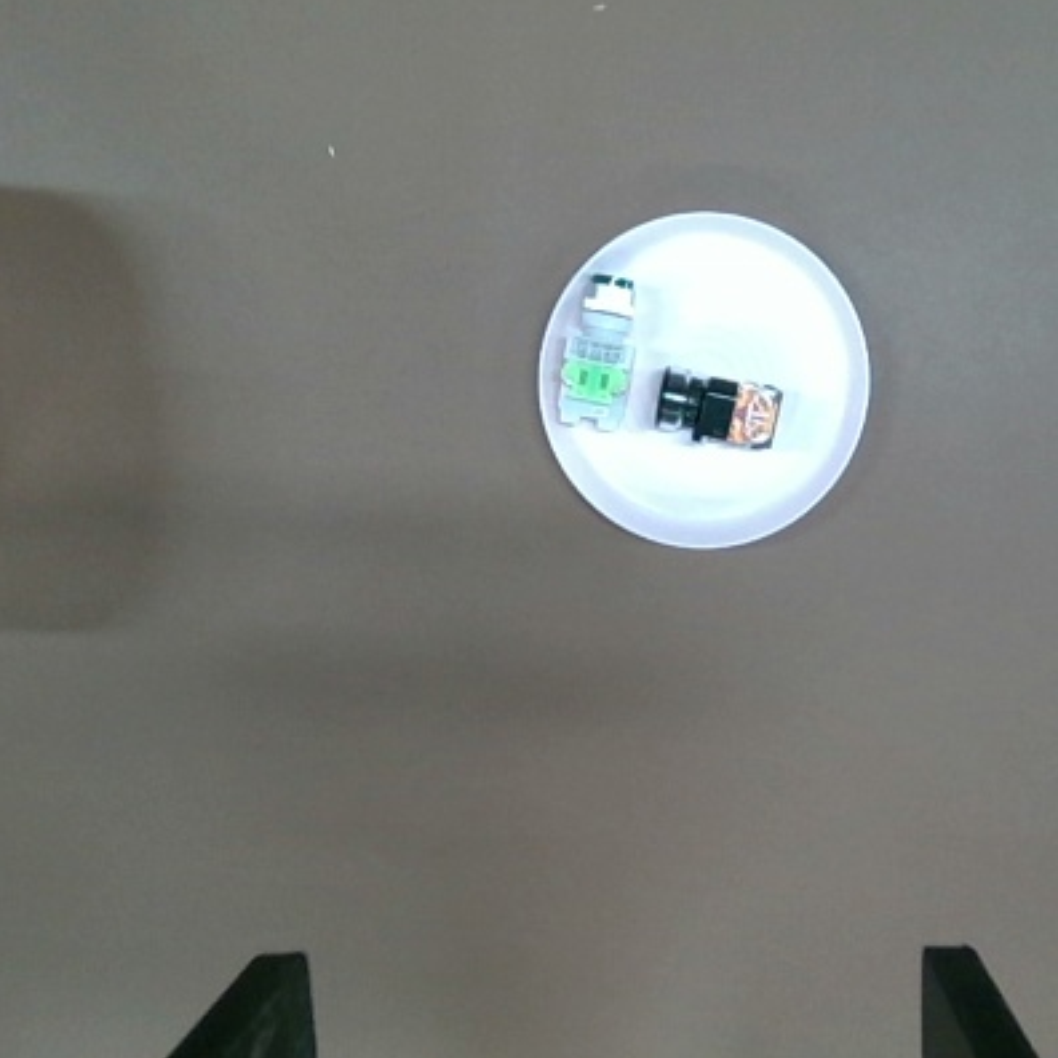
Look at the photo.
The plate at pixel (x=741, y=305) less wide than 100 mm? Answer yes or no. no
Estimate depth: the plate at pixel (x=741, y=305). 577 mm
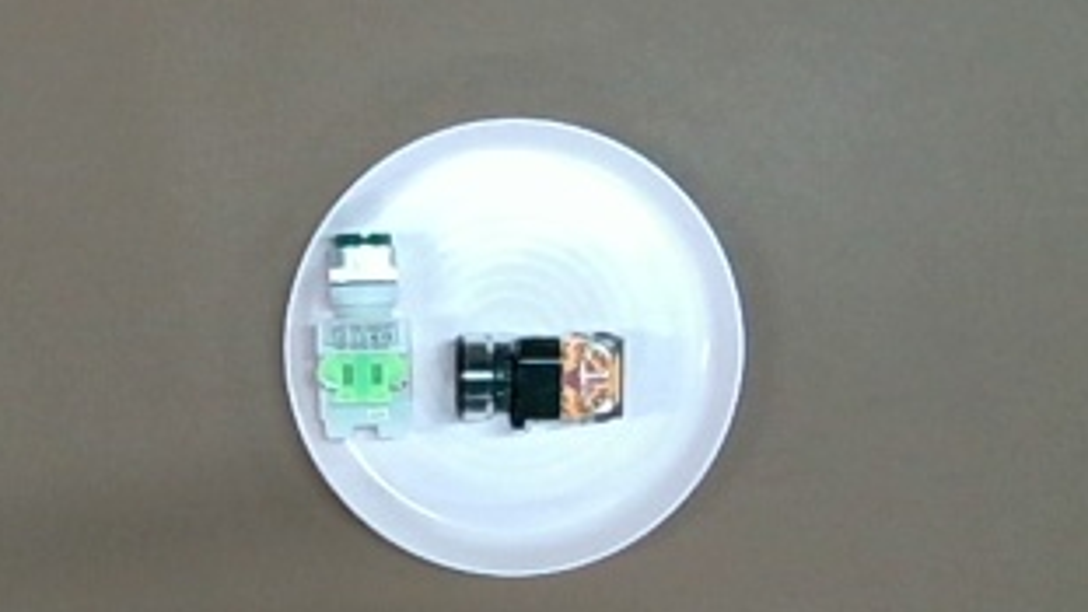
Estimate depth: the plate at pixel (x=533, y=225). 550 mm
